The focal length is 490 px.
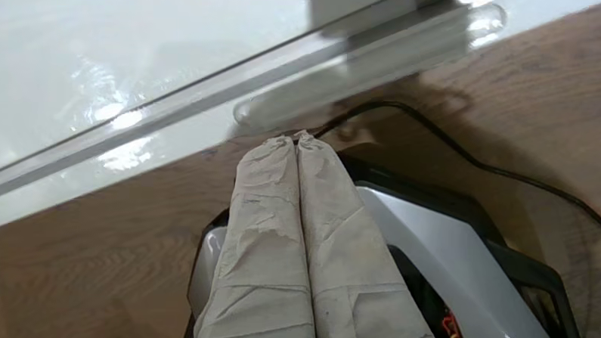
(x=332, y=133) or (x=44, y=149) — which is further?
(x=332, y=133)

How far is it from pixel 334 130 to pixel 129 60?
0.651m

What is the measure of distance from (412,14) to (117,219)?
3.097 ft

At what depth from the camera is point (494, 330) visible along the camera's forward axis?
654mm

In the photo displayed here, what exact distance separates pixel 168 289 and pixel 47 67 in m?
0.889

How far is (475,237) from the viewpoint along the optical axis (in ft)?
2.103

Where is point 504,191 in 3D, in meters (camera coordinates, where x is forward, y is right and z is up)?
(0.858, 0.341, -0.039)

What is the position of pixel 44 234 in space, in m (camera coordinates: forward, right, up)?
(1.080, -0.595, -0.153)

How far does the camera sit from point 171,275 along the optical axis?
41.20 inches

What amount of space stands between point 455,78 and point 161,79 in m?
0.642

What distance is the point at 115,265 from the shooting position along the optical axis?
1.068 meters

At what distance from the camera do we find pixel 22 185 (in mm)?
282

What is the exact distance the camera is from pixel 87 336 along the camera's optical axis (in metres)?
1.168

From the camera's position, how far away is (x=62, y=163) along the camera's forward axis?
270 mm

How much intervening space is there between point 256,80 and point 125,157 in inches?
3.45

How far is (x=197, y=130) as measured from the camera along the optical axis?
24.3 centimetres

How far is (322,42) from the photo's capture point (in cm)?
21.6

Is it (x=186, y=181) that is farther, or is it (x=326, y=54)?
(x=186, y=181)

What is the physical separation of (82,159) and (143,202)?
76.1 cm

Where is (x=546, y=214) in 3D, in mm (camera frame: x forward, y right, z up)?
(867, 413, -78)
